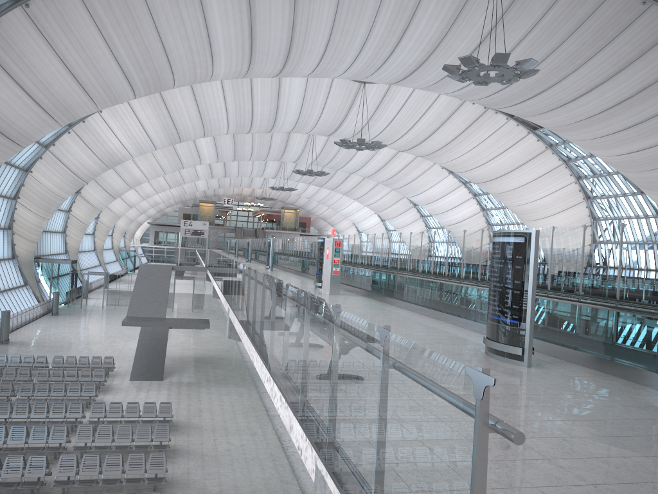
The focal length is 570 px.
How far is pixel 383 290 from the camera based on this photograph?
17046 millimetres

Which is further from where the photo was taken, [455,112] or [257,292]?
[455,112]

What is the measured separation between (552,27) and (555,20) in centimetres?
50

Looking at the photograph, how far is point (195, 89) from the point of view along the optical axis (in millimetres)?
41574

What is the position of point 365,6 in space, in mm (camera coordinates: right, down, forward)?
(1702, -11249, 26709)

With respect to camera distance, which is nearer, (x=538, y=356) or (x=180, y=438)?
(x=538, y=356)

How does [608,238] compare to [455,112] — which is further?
[455,112]

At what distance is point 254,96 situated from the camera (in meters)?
43.6

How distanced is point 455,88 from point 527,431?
108ft

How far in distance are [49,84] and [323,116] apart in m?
24.9

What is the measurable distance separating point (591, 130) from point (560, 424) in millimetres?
35394

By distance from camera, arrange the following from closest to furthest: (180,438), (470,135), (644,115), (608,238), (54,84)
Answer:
1. (608,238)
2. (180,438)
3. (54,84)
4. (644,115)
5. (470,135)

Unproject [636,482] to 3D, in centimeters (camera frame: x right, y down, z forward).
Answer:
(207, 158, 384)

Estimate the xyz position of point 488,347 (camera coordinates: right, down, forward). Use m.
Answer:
(2.38, 1.51, 8.54)

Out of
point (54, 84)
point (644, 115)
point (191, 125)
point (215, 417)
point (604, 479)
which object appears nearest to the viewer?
point (604, 479)

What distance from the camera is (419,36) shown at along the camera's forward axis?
95.2 ft

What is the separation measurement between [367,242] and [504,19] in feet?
44.6

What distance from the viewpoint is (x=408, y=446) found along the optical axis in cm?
243

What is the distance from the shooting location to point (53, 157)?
41409mm

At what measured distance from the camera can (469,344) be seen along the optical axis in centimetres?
955

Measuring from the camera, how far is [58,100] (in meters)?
26.9

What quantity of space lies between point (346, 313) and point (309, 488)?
1350 centimetres

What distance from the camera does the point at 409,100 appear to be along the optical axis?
45.3 meters
